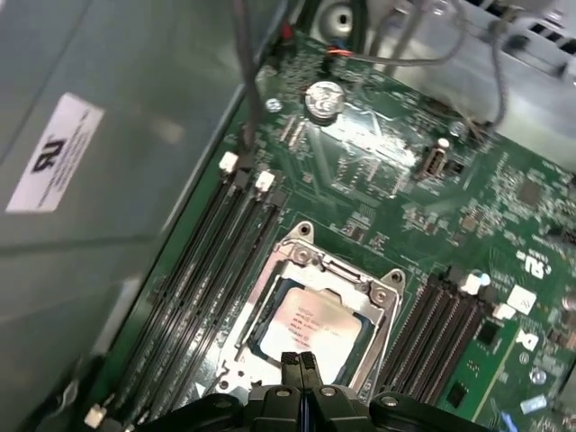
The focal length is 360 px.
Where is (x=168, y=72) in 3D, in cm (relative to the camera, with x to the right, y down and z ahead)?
(-3.9, -4.8, 11.6)

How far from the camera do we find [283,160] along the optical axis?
19.4cm

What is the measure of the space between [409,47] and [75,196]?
0.647 ft

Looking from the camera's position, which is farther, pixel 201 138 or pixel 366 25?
pixel 366 25

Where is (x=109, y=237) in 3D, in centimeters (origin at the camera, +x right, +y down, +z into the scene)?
(-6.8, 0.6, 13.4)

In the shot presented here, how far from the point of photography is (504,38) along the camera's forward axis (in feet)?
0.683

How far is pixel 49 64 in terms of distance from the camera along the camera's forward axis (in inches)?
2.82

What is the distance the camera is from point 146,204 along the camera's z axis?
152 millimetres

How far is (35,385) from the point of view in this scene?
0.146 metres

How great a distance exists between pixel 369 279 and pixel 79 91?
0.152 meters

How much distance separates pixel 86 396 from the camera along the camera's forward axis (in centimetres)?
19.1

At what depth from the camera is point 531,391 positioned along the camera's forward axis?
7.51 inches

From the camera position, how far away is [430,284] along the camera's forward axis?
0.615 feet

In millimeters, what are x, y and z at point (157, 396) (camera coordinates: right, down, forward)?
(-70, 94, 189)

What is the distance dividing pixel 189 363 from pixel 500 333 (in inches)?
6.20

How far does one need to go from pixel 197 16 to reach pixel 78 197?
2.72 inches

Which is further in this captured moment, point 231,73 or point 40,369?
point 231,73

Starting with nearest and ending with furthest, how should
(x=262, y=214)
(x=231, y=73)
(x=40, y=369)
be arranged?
(x=40, y=369), (x=231, y=73), (x=262, y=214)

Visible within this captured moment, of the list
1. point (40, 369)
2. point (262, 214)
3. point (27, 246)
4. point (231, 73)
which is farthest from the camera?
point (262, 214)

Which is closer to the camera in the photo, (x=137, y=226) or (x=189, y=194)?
(x=137, y=226)

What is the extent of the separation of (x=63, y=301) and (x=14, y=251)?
0.045 metres

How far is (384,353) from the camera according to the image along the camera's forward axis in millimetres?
189

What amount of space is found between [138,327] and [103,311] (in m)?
0.022
